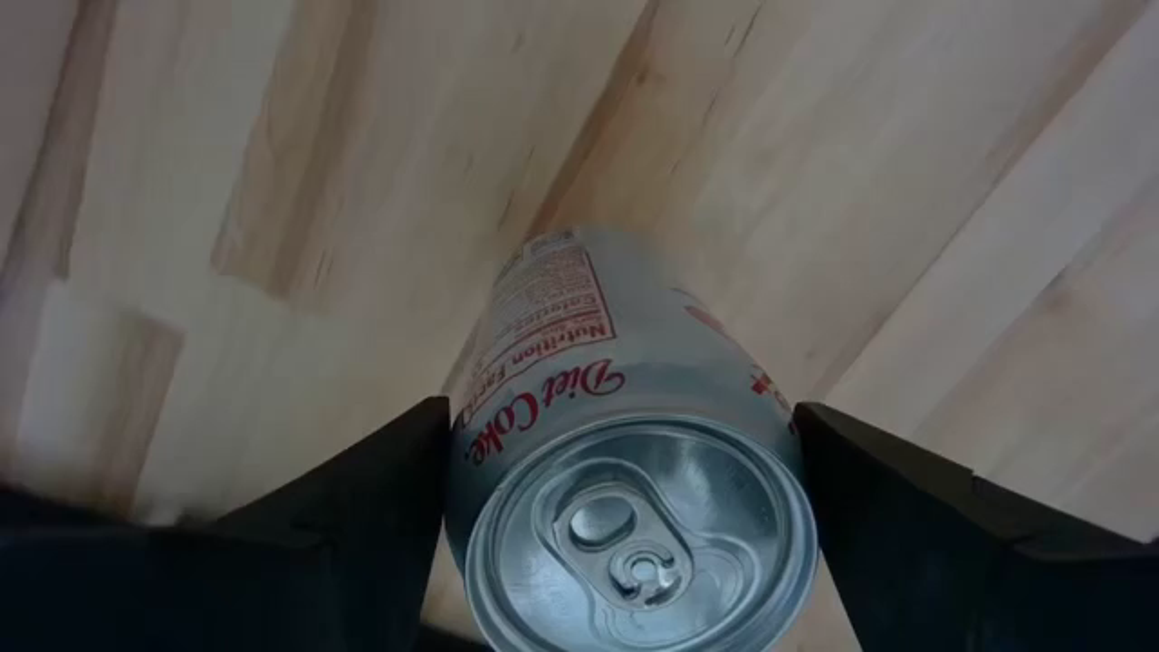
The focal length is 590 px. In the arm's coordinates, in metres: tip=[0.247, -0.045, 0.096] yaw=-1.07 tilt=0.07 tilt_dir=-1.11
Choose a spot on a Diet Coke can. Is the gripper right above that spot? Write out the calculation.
Diet Coke can: pixel (625, 489)
Spot straight below the gripper: (637, 433)
Gap right in the image ≈ -0.006 m
Gap up in the image ≈ 0.003 m
Image right, in the arm's axes = (cos(yaw), sin(yaw)) = (cos(-1.07), sin(-1.07)) = (0.480, -0.877)
Image up, in the arm's axes = (-sin(yaw), cos(yaw)) = (0.877, 0.480)
Move = gap right × image right + gap up × image up = -0.006 × (0.480, -0.877) + 0.003 × (0.877, 0.480) = (0.000, 0.007) m
New position = tip + move = (0.247, -0.045) + (0.000, 0.007) = (0.247, -0.038) m
Distance to move = √(0.000² + 0.007²) = 0.007 m
Lined up (within 0.02 m)? 0.007 < 0.02, so yes
